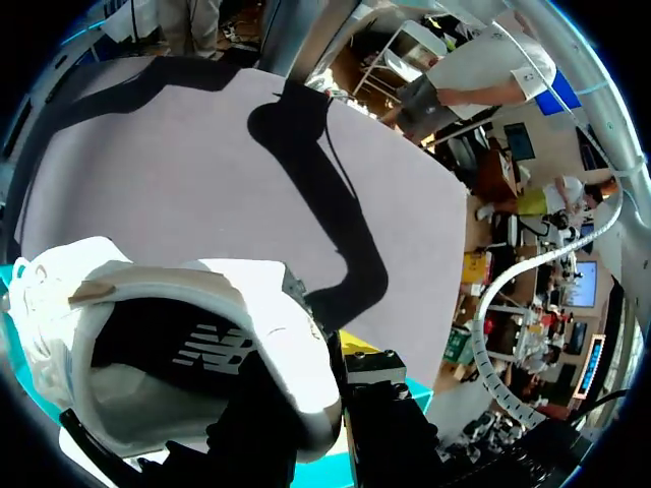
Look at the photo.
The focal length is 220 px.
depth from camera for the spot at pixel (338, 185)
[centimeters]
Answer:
44.8 centimeters
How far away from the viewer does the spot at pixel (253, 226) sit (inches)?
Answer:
14.8 inches
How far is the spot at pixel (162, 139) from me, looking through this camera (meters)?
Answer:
0.297 meters
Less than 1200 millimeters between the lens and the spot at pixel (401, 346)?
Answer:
Yes
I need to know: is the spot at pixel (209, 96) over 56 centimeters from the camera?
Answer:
No
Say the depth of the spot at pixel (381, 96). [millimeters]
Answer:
1532 millimeters
